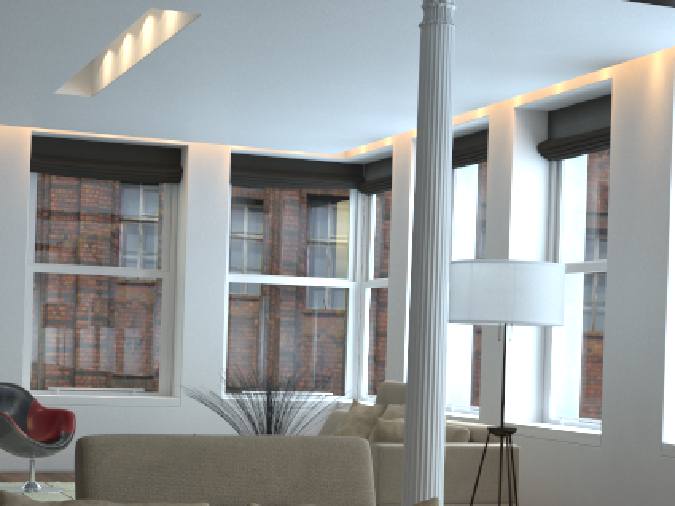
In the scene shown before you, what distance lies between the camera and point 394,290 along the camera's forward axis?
12361mm

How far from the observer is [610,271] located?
910cm

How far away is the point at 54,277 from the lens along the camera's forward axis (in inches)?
508

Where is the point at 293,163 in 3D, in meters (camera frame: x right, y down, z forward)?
(-0.42, -0.86, 13.70)

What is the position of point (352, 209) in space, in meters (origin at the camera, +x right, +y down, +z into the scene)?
(0.15, -0.43, 14.01)

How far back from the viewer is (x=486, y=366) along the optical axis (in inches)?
419

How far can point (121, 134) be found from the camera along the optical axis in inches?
494

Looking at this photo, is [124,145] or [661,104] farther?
[124,145]

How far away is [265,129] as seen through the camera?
12.0m

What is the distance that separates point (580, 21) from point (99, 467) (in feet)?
16.3

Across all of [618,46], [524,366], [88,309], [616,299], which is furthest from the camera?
[88,309]

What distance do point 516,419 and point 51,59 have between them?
4.16 meters

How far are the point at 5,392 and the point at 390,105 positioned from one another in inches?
146

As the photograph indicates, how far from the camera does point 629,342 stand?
8.83 m

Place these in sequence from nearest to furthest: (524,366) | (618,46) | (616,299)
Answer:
1. (618,46)
2. (616,299)
3. (524,366)

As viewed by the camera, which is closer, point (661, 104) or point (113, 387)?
point (661, 104)

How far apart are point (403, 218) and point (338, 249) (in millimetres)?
1799

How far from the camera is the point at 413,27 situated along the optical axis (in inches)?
316

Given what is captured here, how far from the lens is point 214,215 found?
13.1 meters

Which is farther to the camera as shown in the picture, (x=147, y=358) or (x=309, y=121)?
(x=147, y=358)

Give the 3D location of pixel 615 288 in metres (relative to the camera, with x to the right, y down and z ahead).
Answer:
(1.78, 0.23, 9.03)

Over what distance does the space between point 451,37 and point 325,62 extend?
297 centimetres

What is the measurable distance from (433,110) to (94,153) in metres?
7.35
